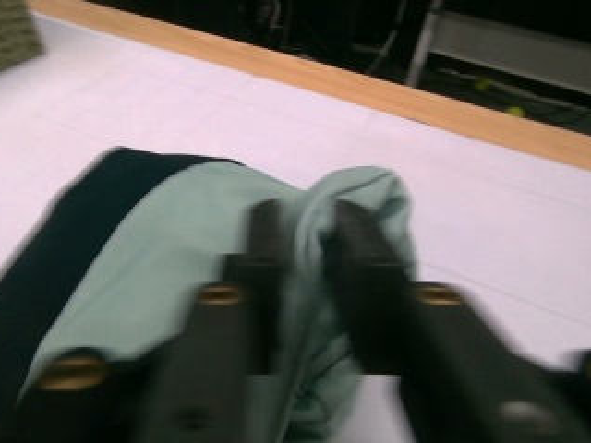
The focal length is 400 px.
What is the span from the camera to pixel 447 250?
9.75 inches

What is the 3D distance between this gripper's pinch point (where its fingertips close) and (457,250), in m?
0.17

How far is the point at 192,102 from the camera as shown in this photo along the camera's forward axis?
339 mm

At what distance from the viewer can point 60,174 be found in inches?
10.41

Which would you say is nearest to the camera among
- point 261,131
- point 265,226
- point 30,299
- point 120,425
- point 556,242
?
point 120,425

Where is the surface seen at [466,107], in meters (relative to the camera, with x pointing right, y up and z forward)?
(0.169, 0.113, 0.405)

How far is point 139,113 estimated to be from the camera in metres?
0.32

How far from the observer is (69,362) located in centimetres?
5.8

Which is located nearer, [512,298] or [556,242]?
[512,298]

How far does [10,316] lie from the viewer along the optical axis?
0.19 meters

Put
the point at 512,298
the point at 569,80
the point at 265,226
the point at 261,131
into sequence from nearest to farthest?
the point at 265,226 → the point at 512,298 → the point at 261,131 → the point at 569,80

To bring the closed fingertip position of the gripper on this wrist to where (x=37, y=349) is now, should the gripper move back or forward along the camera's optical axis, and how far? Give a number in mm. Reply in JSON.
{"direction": "forward", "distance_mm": 53}

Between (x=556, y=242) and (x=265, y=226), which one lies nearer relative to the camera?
(x=265, y=226)

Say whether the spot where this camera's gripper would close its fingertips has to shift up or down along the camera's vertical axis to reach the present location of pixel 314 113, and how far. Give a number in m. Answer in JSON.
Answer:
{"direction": "up", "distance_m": 0.098}

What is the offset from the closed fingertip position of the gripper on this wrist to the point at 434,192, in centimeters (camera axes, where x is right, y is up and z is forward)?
(9.3, 2.6, 17.1)

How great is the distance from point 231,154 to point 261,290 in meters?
0.23

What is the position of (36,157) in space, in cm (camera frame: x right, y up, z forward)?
(-18.4, 4.5, 27.4)

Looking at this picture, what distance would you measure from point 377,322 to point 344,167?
22.5 centimetres

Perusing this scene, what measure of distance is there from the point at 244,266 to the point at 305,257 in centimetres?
2.5

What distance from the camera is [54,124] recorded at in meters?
0.30

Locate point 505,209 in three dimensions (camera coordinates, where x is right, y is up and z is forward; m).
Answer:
(0.141, 0.008, 0.277)

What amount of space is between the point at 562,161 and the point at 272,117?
0.25m

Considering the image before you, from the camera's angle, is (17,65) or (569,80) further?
(569,80)

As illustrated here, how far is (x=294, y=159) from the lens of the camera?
295 millimetres

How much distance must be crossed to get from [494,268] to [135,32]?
45.1 centimetres

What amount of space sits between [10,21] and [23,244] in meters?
0.24

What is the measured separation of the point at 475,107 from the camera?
0.41 meters
